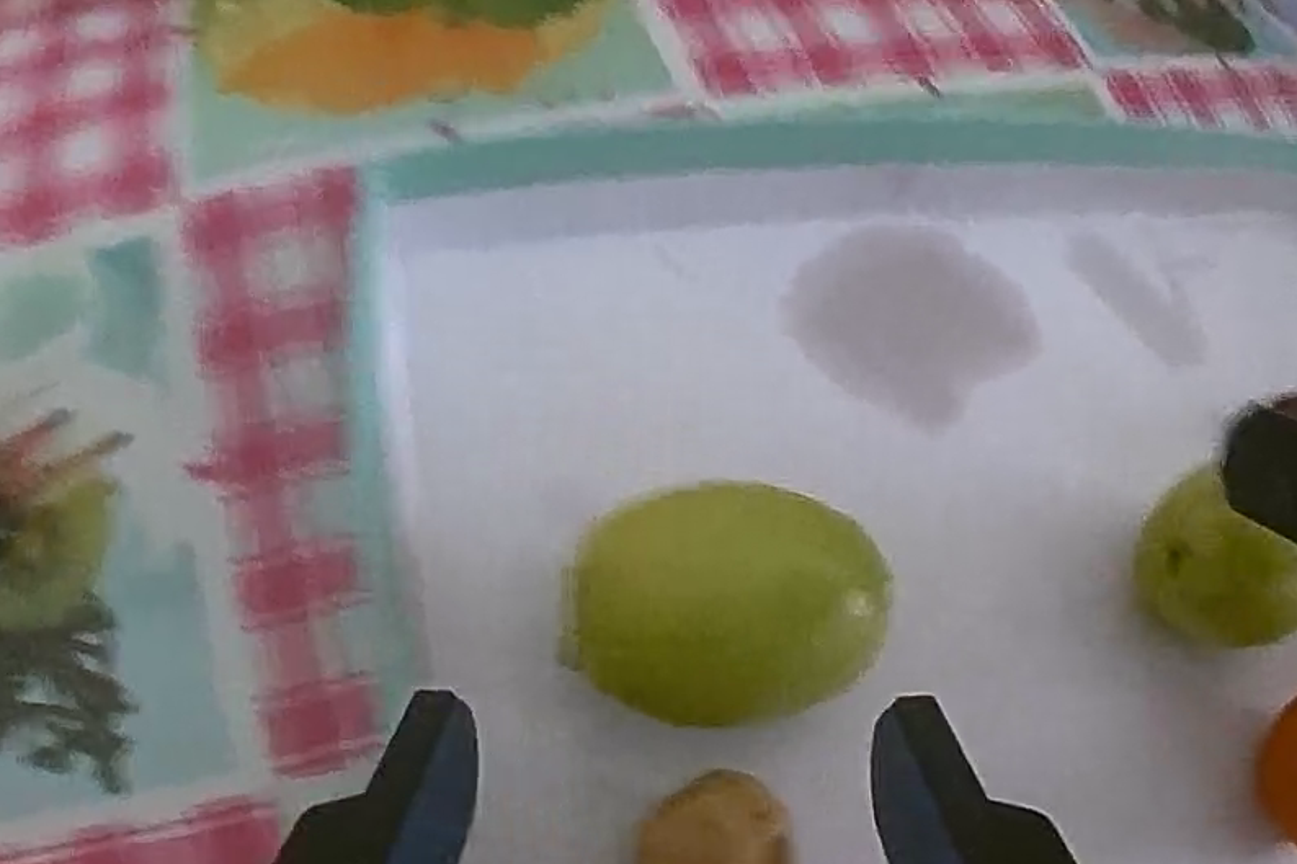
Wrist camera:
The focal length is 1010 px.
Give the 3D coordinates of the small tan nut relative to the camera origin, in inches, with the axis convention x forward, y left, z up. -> [5.6, -0.3, -2.4]
